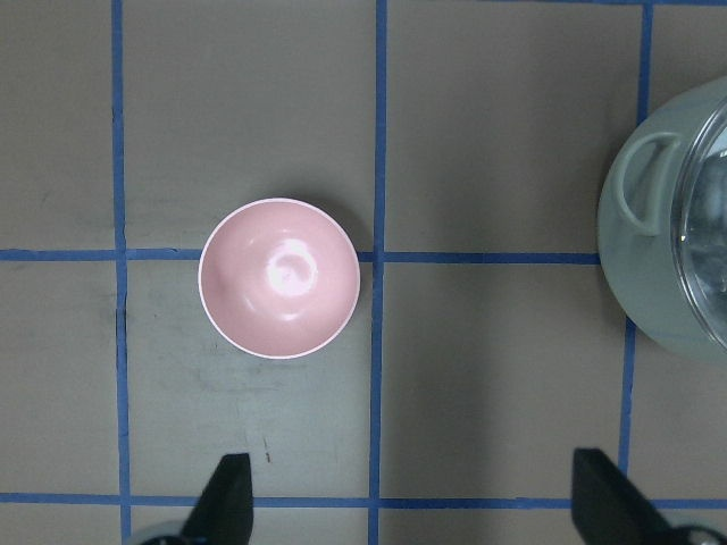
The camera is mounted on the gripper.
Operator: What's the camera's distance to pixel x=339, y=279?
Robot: 47.0 centimeters
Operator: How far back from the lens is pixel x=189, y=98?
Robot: 48.1 centimeters
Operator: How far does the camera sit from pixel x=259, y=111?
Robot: 48.2 centimeters
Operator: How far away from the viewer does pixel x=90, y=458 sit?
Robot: 50.5 centimeters
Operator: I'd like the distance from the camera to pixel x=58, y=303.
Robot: 49.4 centimeters
